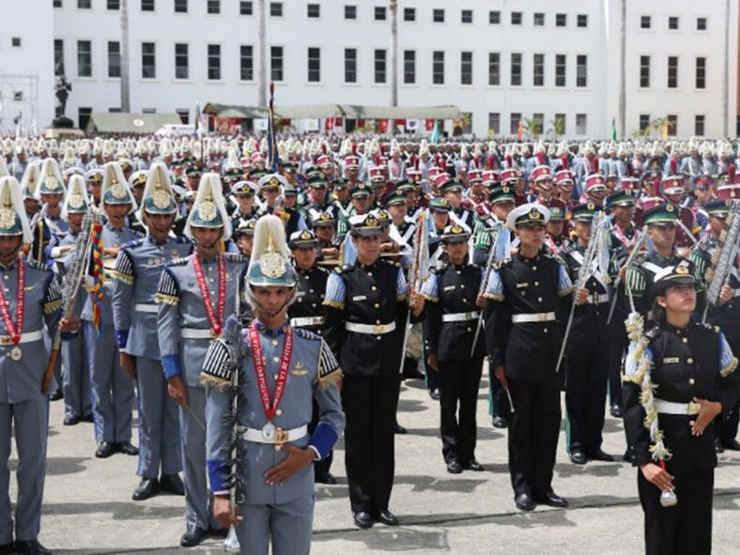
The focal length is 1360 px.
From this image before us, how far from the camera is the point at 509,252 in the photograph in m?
9.96

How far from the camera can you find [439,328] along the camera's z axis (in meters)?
10.2

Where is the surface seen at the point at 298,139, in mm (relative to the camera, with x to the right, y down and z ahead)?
(-2246, -4317, 42505)

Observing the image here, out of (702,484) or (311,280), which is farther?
(311,280)

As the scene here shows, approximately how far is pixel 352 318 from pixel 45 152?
81.9 feet

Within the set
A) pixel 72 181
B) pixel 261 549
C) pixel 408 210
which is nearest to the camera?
pixel 261 549

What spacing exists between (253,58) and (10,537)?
7264cm

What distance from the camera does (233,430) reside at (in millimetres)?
5893

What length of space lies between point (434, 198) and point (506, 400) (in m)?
4.40

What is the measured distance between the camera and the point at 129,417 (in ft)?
36.0

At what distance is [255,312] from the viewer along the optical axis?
605 centimetres

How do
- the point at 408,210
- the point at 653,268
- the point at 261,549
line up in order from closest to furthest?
the point at 261,549 → the point at 653,268 → the point at 408,210

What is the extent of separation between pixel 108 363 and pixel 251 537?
545cm

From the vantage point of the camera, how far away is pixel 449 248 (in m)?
10.3

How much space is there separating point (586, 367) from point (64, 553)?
456 cm

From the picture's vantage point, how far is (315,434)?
6.07 m

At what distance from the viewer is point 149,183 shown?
9.62 meters

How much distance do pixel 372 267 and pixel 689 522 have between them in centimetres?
311

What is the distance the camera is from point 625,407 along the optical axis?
6.71 metres

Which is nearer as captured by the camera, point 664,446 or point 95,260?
point 664,446

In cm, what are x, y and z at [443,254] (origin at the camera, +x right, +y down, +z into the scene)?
(64, -20, 1174)

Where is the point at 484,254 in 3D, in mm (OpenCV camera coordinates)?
(1151, -237, 13698)

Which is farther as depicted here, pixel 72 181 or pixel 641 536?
pixel 72 181
